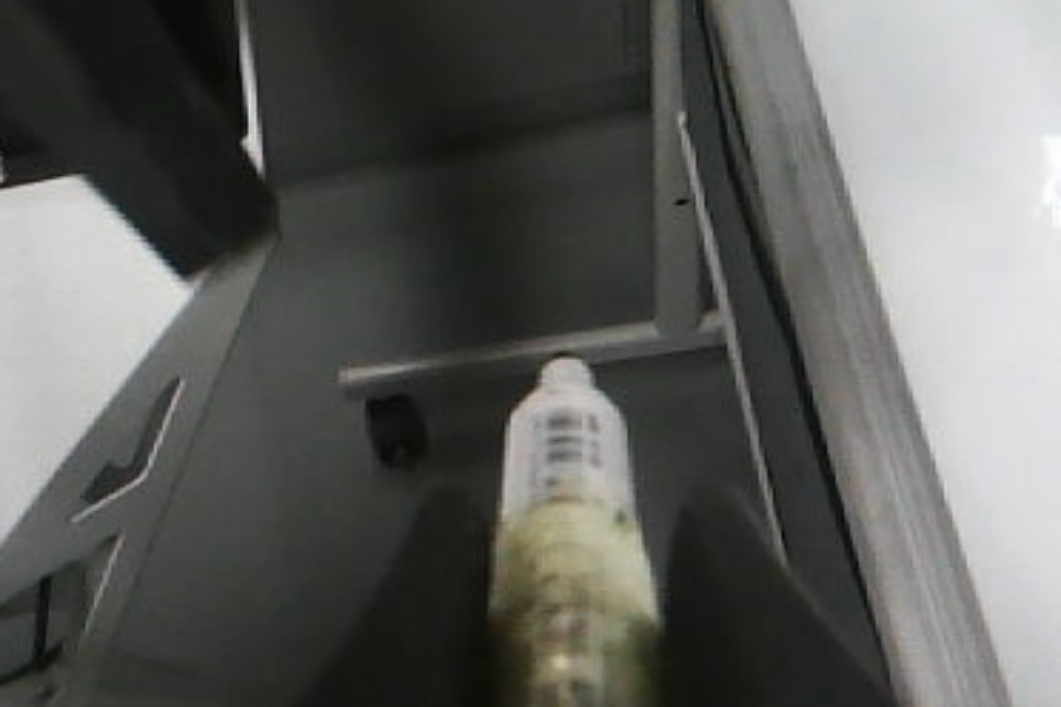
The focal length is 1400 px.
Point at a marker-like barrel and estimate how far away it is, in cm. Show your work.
Location: (574, 545)
Endpoints: (494, 650), (657, 642)
Size in pixels = sqrt((657 - 494)**2 + (650 - 642)**2) = 163 px
True size ~ 1.1 cm
Depth = focal length * true size / size in pixels = 1400 * 1.1 / 163 = 9.4 cm
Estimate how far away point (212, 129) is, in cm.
12.1
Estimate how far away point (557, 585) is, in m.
0.10
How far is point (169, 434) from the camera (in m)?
0.53
